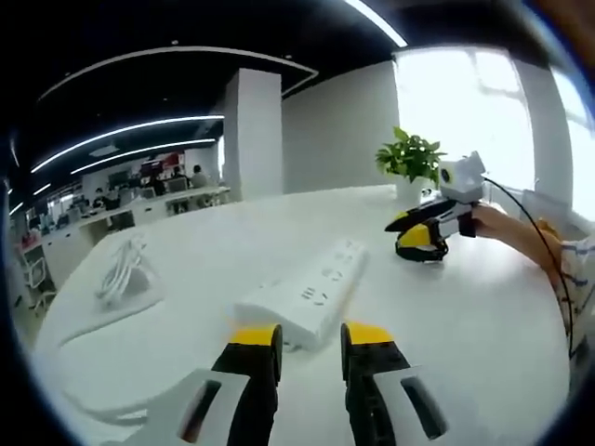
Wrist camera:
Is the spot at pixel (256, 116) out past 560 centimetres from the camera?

No

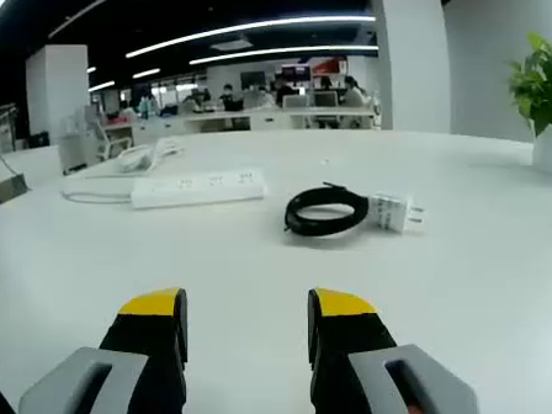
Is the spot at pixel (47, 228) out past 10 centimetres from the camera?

Yes

